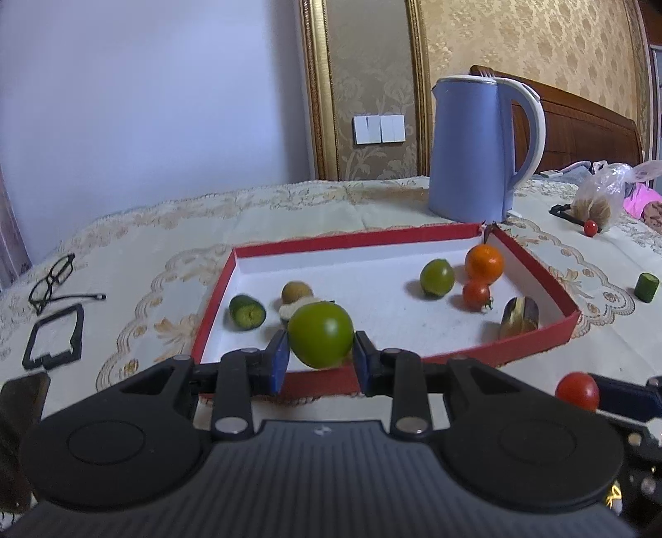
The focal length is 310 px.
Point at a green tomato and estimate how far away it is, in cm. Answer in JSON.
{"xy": [320, 329], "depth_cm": 13.6}
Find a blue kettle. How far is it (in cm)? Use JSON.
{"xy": [474, 178], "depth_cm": 41.0}
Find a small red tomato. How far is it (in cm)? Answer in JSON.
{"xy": [587, 228], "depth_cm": 37.0}
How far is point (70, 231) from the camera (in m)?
0.86
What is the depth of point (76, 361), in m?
0.23
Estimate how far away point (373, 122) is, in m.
0.88
